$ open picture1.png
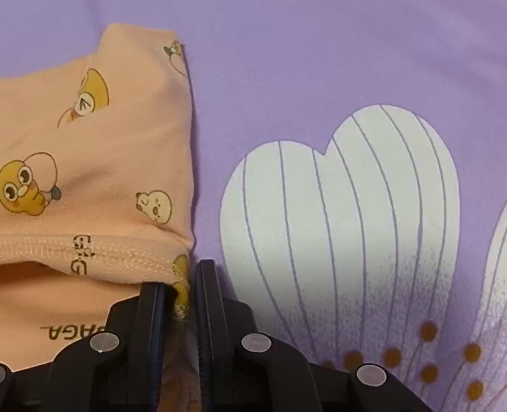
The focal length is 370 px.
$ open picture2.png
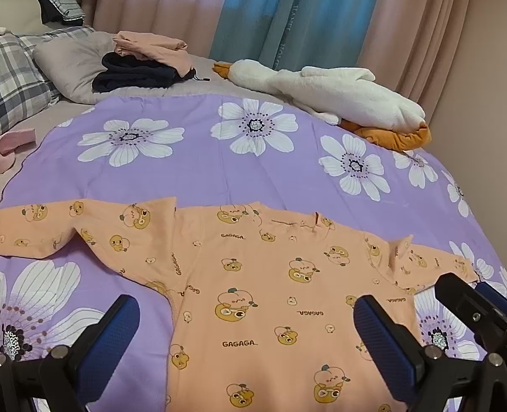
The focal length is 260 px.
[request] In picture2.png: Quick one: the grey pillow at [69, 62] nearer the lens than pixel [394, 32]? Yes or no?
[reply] Yes.
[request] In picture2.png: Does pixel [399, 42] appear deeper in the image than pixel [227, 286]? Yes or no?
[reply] Yes.
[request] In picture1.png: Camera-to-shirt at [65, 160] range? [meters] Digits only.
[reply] 0.124
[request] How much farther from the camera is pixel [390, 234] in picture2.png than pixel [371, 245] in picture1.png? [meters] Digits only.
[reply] 0.370
